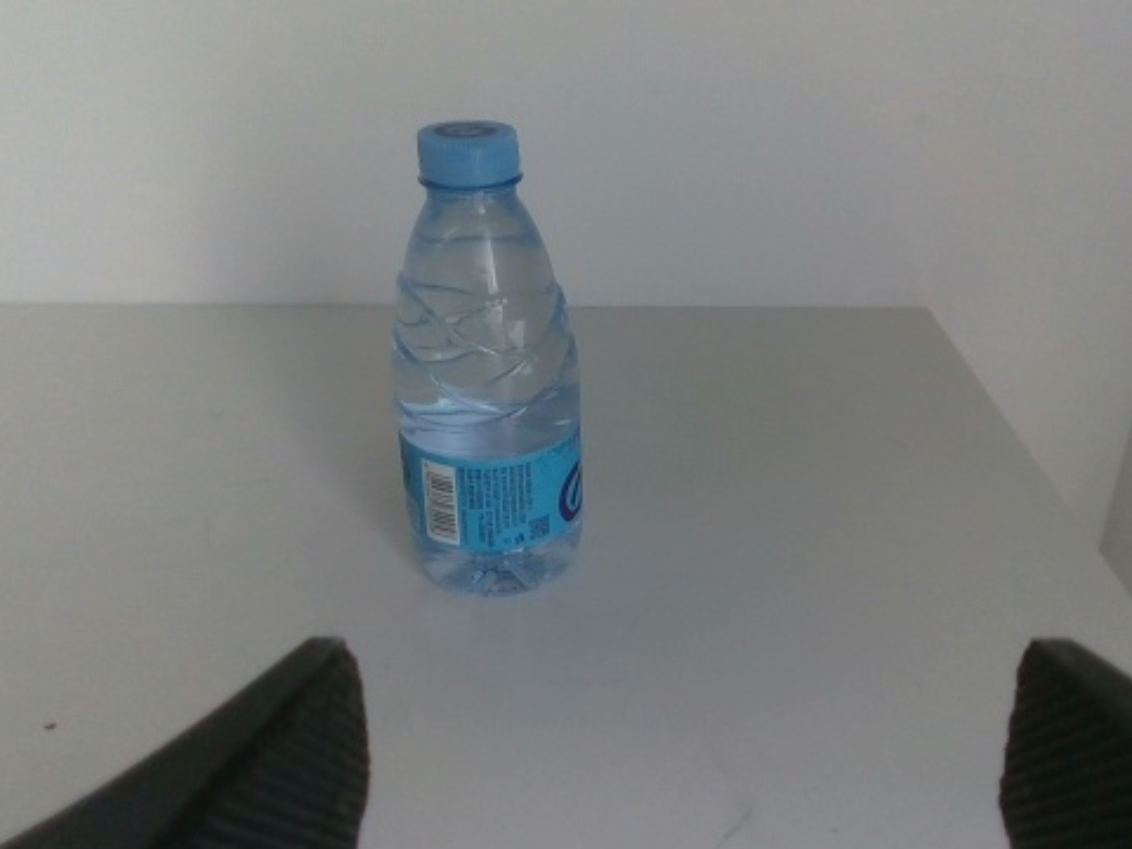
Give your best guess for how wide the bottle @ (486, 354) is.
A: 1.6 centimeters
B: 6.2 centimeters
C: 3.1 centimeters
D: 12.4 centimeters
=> B
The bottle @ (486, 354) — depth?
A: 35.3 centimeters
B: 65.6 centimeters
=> A
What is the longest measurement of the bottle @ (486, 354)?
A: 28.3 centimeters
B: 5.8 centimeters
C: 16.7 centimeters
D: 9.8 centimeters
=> C
